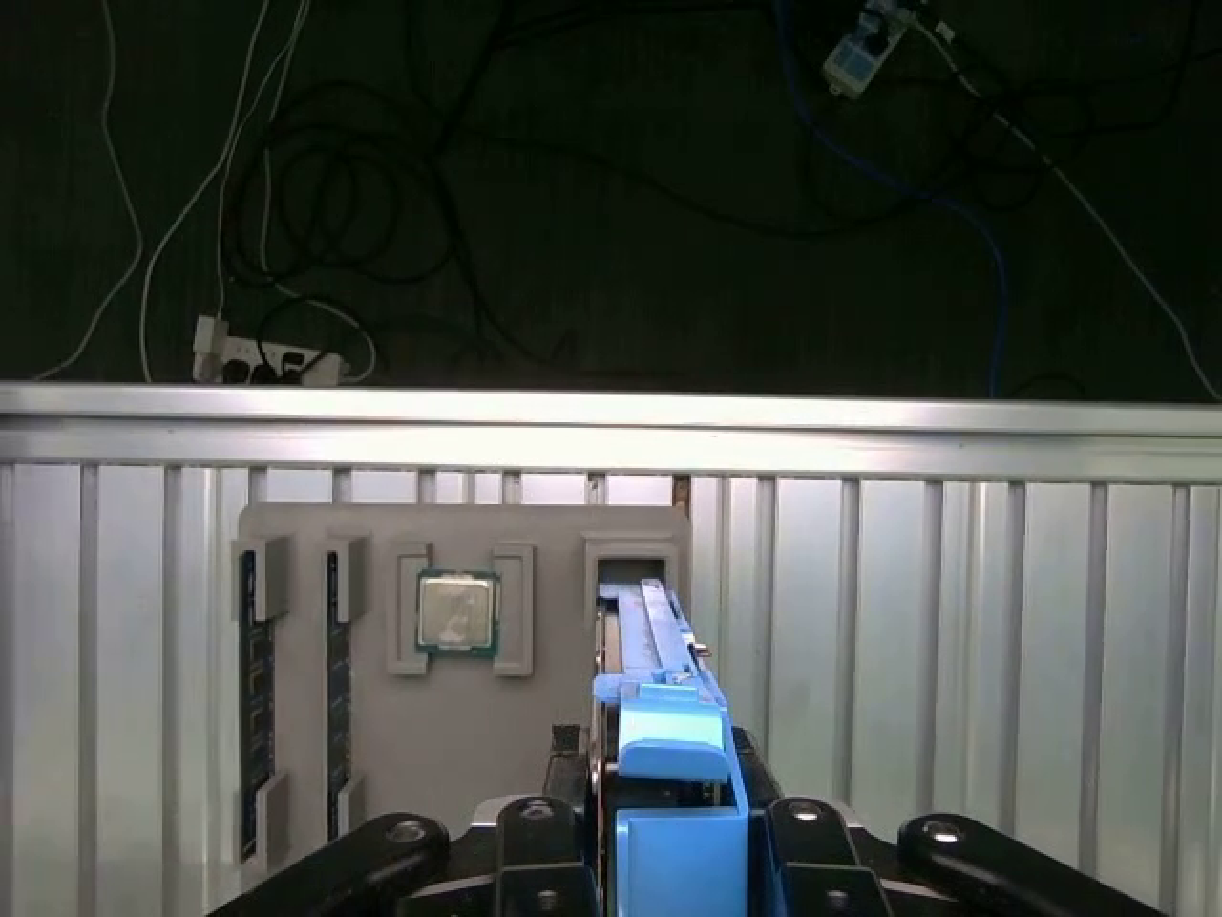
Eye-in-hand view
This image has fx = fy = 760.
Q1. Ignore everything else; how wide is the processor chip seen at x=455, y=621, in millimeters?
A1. 34 mm

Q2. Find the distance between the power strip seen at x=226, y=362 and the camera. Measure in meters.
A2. 1.159 m

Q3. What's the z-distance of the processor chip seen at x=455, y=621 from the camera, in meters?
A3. 0.332 m

